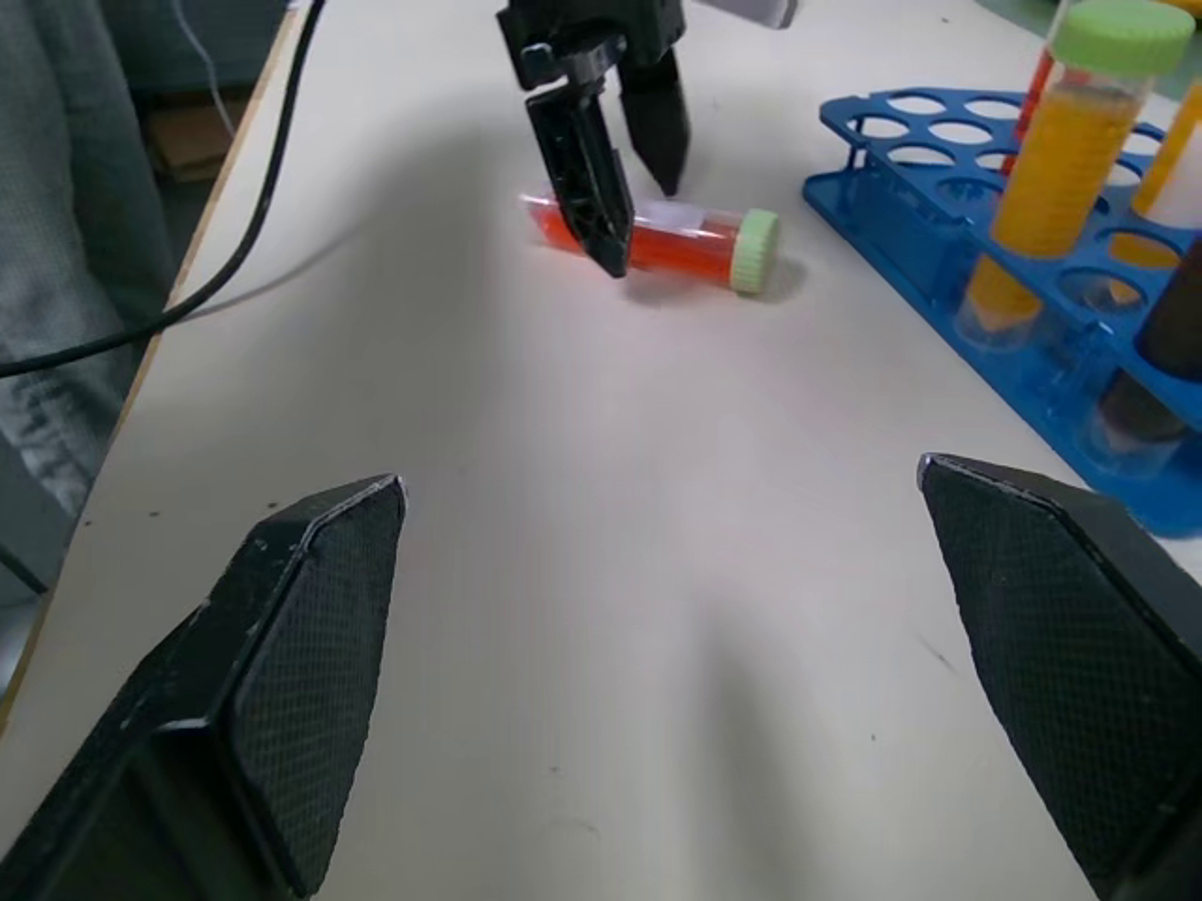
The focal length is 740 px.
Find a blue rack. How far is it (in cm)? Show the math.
Pixel: (915, 192)
Opposite edges: (969, 361), (1130, 201)
Size in the image = √((1130 − 969)² + (361 − 201)²) = 227 px
True size ≈ 9.1 cm
Distance = focal length × true size / size in the image = 740 × 9.1 / 227 = 29.7 cm
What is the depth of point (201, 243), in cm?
34.4
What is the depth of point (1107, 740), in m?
0.065
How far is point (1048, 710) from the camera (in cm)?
7.3
